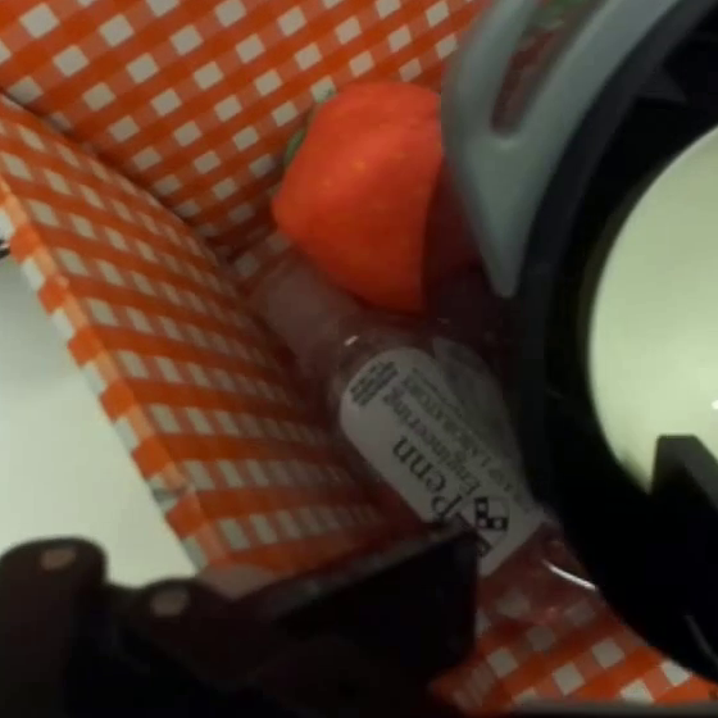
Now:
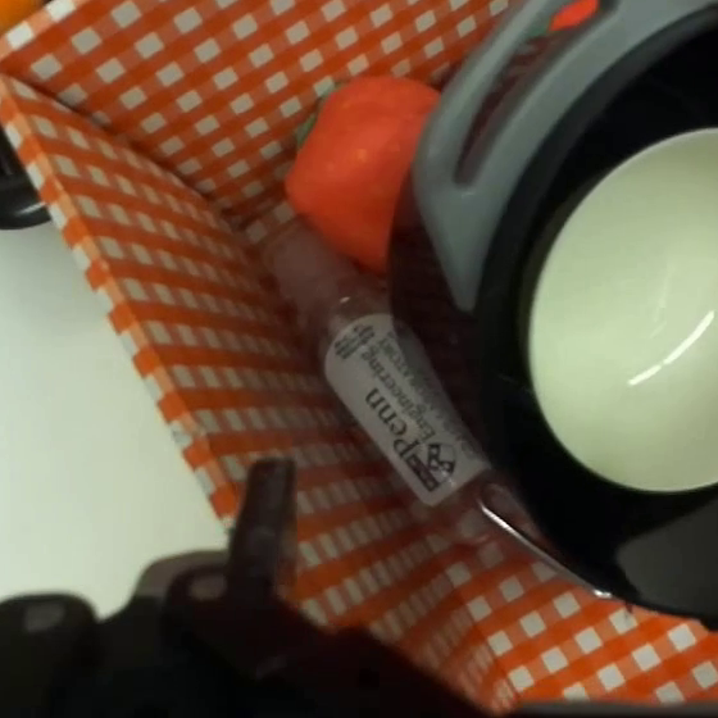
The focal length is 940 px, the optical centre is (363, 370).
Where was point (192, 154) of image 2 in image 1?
[171, 169]
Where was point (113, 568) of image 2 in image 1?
hidden
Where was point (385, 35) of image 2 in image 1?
[392, 28]
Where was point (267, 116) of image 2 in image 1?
[257, 124]
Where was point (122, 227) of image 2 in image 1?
[86, 241]
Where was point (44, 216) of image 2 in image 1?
out of view
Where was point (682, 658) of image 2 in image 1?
out of view
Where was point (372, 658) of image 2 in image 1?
on the gripper
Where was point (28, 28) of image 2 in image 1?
out of view
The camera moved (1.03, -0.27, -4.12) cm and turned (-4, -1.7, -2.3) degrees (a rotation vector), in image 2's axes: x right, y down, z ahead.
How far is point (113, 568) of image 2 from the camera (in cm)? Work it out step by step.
In image 1: hidden, so can't triangulate
Depth: about 28.5 cm
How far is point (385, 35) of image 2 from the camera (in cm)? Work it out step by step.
In image 1: (392, 28)
Lens distortion: small
Without the rotation = (392, 28) rotated by (4, 1.7, 2.3) degrees = (437, -47)
Disparity in y = -47 - 35 = -82 px
Pixels from centre = -47 - 370 = -417 px
Depth = (focal length * move down - pixels from centre * move ahead) / disparity = (940 * (-0.27) - (-417) * (-4.12)) / (-82) = (-253.8 - 1718.04) / (-82) = -1971.84 / (-82) = 24.0 cm
